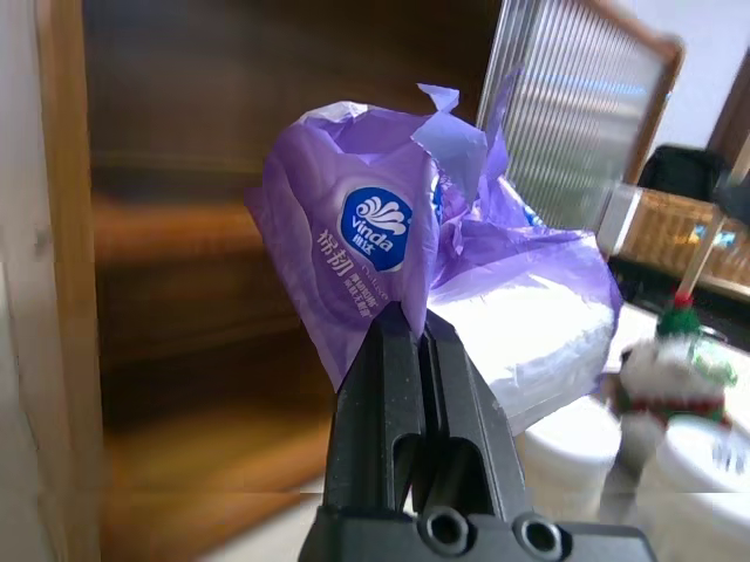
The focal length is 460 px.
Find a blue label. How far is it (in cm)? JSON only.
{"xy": [376, 217], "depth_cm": 11.7}
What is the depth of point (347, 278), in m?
0.120
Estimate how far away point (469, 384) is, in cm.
7.8
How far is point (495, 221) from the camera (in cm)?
13.9
